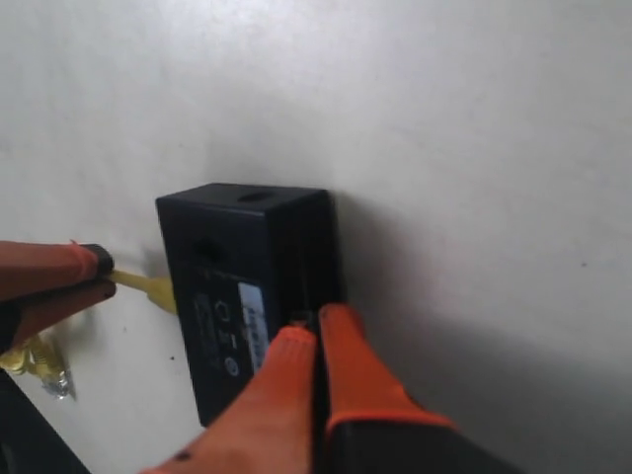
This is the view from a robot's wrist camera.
Work out how far the spot at pixel 332,208 is from the camera's viewpoint. Report lengths in cm.
Answer:
14.6 centimeters
which of the spot at pixel 554,82 and the spot at pixel 163,26 does the camera see from farther away
Answer:
The spot at pixel 163,26
The spot at pixel 312,366 and the spot at pixel 451,298: which one is nearer to the camera?
Answer:
The spot at pixel 312,366
Would the spot at pixel 373,255 be more than 32 centimeters from the camera in this shot? Yes or no?
Answer:
No
distance from camera to the spot at pixel 442,305 in cm?
Answer:
12.9 centimeters
Estimate the real-world distance between the spot at pixel 554,82 and the spot at pixel 442,305. Report lengths in cm.
Answer:
6.0 centimeters
How far are the spot at pixel 451,298 and the spot at pixel 332,208 from each other in cm?
Answer:
4.3 centimeters
